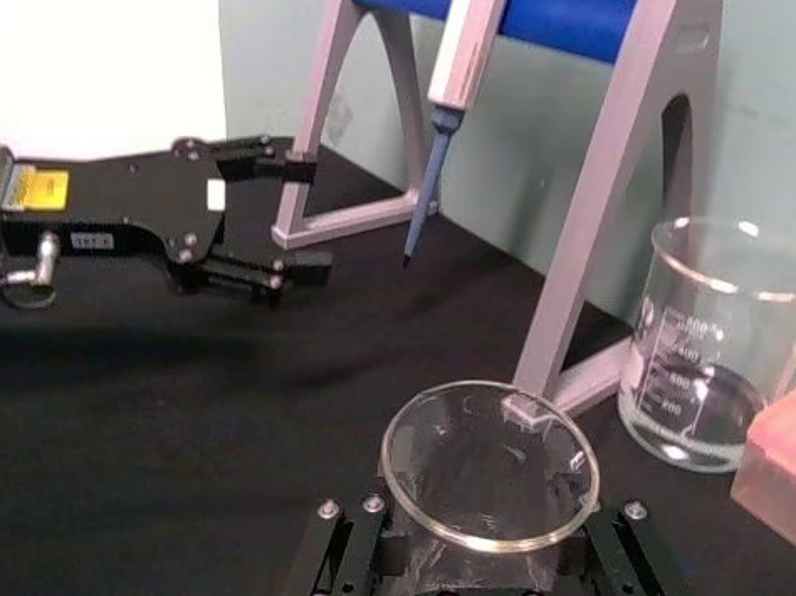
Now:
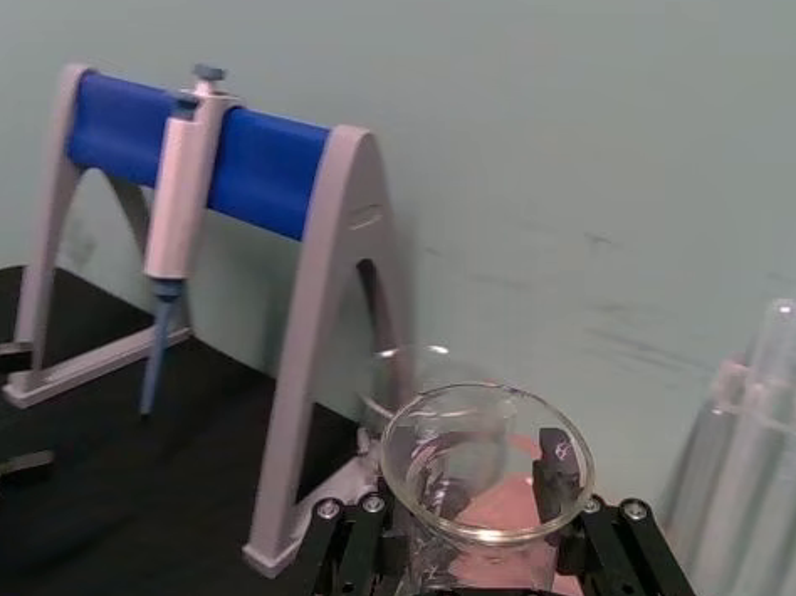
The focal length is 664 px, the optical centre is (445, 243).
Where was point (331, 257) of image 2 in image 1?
[651, 80]
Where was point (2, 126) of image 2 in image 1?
[278, 2]
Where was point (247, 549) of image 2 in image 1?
[503, 410]
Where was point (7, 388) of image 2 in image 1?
[275, 228]
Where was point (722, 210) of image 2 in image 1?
out of view
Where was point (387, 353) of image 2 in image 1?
[681, 222]
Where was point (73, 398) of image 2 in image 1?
[329, 248]
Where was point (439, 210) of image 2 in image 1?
[766, 58]
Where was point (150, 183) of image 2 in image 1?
[435, 14]
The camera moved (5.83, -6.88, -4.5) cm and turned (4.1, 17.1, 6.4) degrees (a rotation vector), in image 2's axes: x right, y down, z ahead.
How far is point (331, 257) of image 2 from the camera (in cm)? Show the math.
Match in image 1: (651, 80)
Lens distortion: small
Corrected for the turn = (651, 80) rotated by (-4.1, -17.1, -6.4) degrees = (430, 126)
Disparity in y = 126 - 257 = -131 px
Pixels from centre = 126 - 243 = -117 px
Depth = (focal length * move down - pixels from centre * move ahead) / disparity = (664 * (-6.88) - (-117) * (-4.5)) / (-131) = (-4568.32 - 526.5) / (-131) = -5094.82 / (-131) = 38.9 cm
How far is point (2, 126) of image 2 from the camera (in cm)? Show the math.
Match in image 1: (278, 2)
Lens distortion: small
Corrected for the turn = (278, 2) rotated by (-4.1, -17.1, -6.4) degrees = (22, 60)
Disparity in y = 60 - 126 = -66 px
Pixels from centre = 60 - 243 = -183 px
Depth = (focal length * move down - pixels from centre * move ahead) / disparity = (664 * (-6.88) - (-183) * (-4.5)) / (-66) = (-4568.32 - 823.5) / (-66) = -5391.82 / (-66) = 81.7 cm
